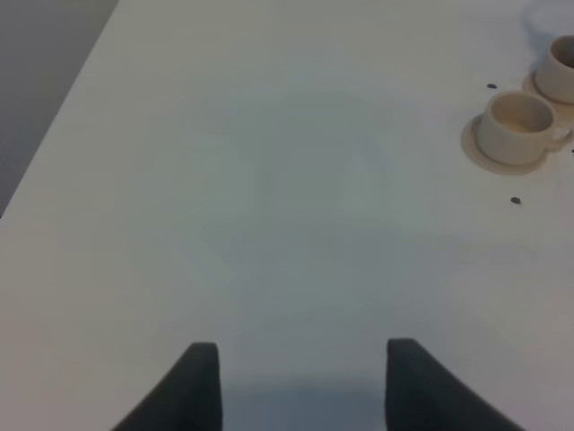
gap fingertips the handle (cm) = 33
